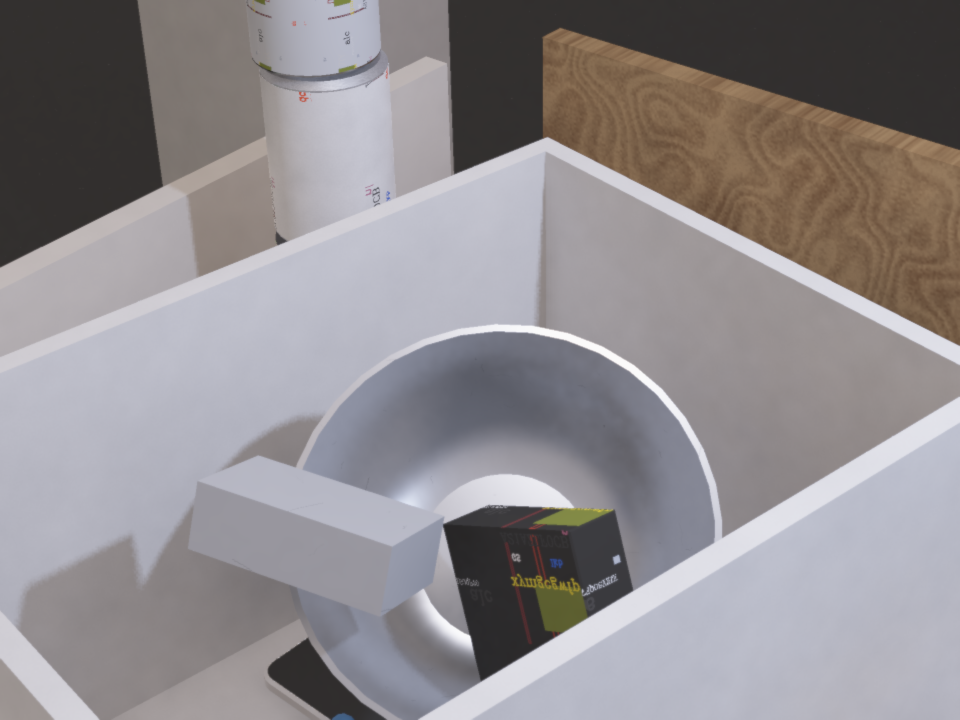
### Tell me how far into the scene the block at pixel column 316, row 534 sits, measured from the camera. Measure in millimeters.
About 716 millimetres.

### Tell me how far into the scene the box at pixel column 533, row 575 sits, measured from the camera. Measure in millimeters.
About 736 millimetres.

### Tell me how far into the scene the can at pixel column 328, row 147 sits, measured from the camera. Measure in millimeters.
About 1016 millimetres.

